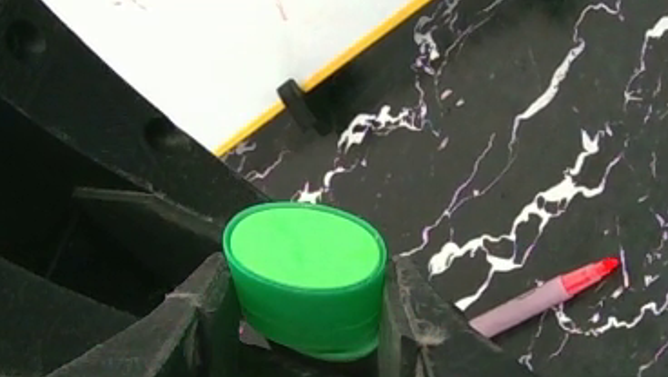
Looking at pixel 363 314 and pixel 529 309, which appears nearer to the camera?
pixel 363 314

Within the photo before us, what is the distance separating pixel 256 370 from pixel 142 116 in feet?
0.180

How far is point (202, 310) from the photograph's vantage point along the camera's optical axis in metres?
0.118

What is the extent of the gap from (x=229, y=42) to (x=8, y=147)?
33.9cm

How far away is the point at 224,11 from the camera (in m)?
0.468

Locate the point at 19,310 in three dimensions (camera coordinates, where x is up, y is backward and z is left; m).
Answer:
(-0.020, -0.132, 0.053)

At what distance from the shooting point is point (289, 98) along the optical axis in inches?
18.35

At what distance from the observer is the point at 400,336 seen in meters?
0.108

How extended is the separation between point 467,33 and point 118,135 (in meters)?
0.314

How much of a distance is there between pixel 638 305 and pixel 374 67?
0.711ft

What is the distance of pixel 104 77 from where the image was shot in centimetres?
15.3

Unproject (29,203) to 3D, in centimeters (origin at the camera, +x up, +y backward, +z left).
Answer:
(-0.3, -15.6, 6.0)

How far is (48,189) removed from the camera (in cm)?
15.7

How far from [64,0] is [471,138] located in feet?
0.903

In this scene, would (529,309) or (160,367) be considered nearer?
(160,367)

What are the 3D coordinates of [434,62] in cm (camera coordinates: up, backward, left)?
(7.2, -44.6, -5.7)

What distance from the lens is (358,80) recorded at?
48.4cm

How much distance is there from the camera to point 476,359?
92 mm

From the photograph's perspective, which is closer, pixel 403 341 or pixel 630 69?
pixel 403 341

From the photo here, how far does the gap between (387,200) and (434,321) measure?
13.36 inches

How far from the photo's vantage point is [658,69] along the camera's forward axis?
1.161 ft

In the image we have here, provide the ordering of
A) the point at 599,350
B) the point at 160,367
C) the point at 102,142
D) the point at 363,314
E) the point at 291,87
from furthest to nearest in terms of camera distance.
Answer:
the point at 291,87, the point at 599,350, the point at 102,142, the point at 363,314, the point at 160,367

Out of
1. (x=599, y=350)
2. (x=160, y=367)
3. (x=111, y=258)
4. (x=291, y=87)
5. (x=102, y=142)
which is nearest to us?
(x=160, y=367)
